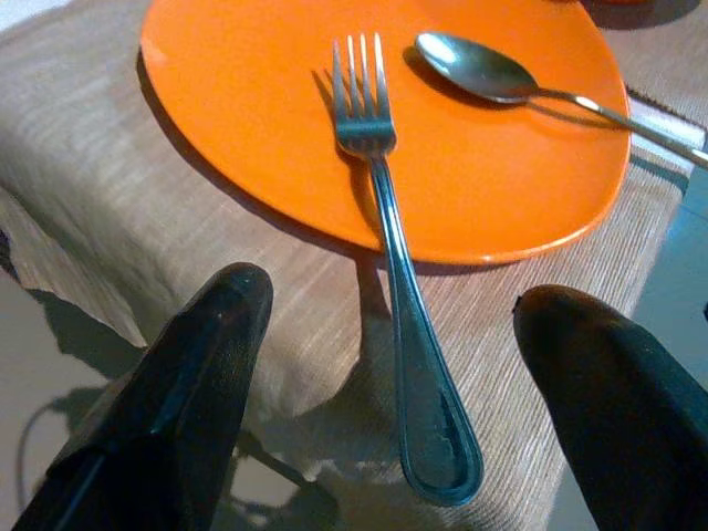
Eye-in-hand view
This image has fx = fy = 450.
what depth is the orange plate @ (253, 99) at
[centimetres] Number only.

20.5

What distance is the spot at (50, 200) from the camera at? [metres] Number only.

0.207

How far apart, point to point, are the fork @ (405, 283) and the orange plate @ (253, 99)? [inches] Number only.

4.6

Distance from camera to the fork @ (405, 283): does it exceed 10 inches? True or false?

false

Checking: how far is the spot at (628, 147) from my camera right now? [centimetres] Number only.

20.3

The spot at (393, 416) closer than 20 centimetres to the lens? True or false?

true

